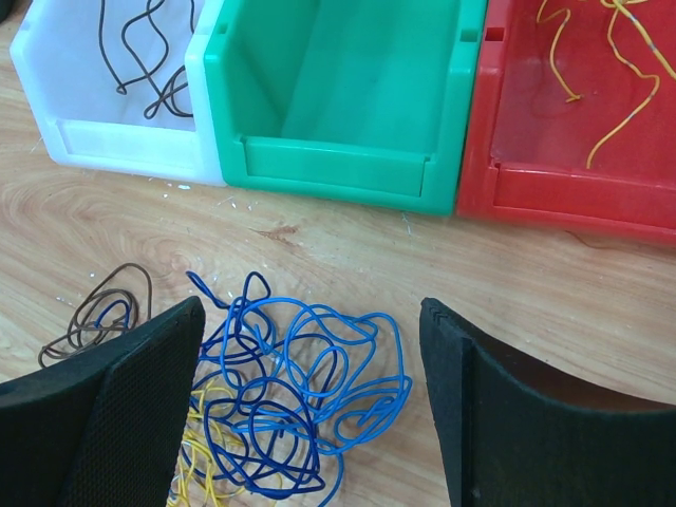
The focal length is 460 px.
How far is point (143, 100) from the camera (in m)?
0.309
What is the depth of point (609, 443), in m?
0.050
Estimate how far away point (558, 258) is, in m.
0.223
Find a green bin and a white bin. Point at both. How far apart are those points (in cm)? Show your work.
Green bin: at (342, 74), depth: about 28.2 cm
White bin: at (99, 136), depth: about 25.8 cm
Gap across the image: about 14.6 cm
Depth gap = 28.2 - 25.8 = 2.4 cm
Distance = sqrt(gap across the image^2 + depth gap^2) = sqrt(14.6^2 + 2.4^2) = 14.8 cm
